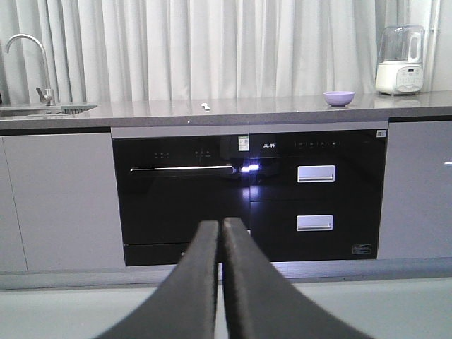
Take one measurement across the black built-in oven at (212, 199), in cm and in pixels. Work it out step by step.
Physical span: about 115.8 cm
Endpoints: (119, 203), (381, 193)
Apparent span = sqrt((381 - 119)^2 + (203 - 193)^2) = 262 px
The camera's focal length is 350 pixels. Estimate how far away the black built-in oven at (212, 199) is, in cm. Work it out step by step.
Distance from the camera = focal length * physical span / apparent span = 350 * 115.8 / 262 = 154.7 cm
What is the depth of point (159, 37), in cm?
198.0
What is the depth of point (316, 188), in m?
1.549
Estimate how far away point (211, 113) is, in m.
1.486
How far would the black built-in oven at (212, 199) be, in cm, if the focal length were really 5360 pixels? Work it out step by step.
Distance from the camera = focal length * physical span / apparent span = 5360 * 115.8 / 262 = 2369.0 cm
